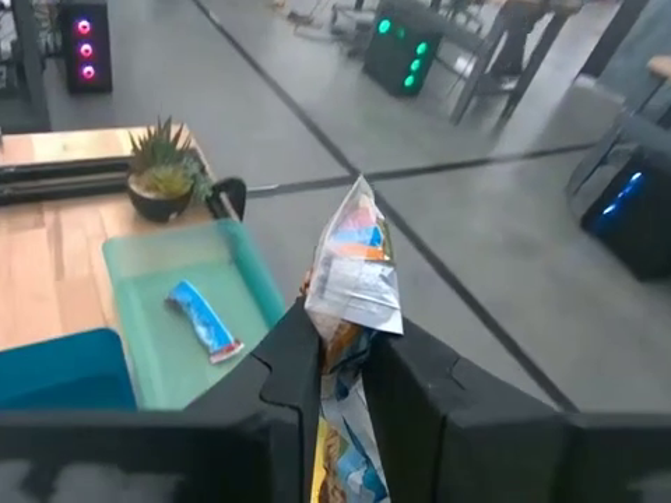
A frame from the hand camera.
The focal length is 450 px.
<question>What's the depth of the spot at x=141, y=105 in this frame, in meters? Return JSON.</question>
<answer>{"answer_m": 2.49}</answer>
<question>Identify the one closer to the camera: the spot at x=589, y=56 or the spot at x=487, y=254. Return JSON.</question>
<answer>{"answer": "spot at x=487, y=254"}</answer>
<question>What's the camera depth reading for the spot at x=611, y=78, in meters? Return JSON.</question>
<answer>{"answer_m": 3.85}</answer>
